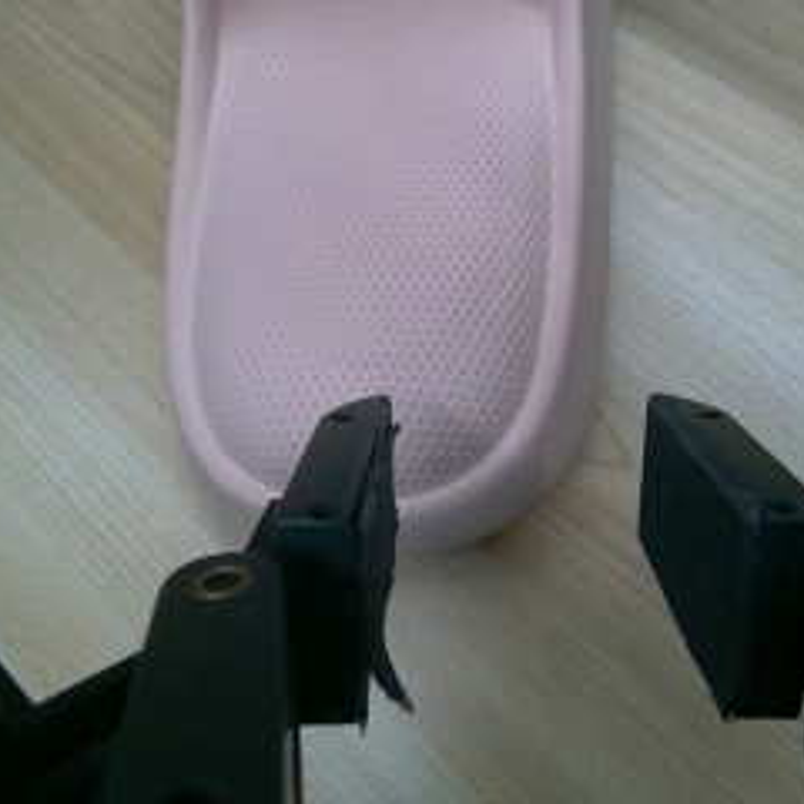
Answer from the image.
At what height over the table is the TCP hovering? I'd estimate 0.040 meters.
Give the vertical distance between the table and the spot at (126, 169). It's 0.000 meters up.
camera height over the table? The camera is at 0.151 meters.
